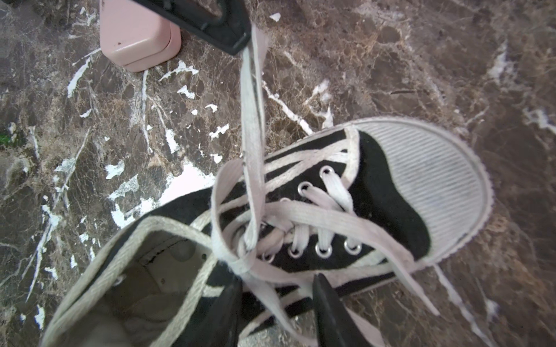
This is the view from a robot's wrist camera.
Input: If this photo were flipped top-to-bottom, on which side would the shoe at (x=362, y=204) appear, left or right?
Output: Right
Input: If each half of the frame held a separate inventory, which half's inventory, left or right, would contain the shoe?
Output: Right
